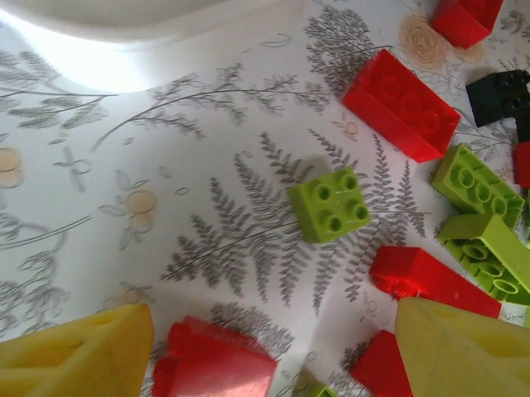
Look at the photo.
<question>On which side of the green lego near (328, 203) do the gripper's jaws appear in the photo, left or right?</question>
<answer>left</answer>
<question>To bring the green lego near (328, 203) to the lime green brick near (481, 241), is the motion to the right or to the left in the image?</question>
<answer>right</answer>
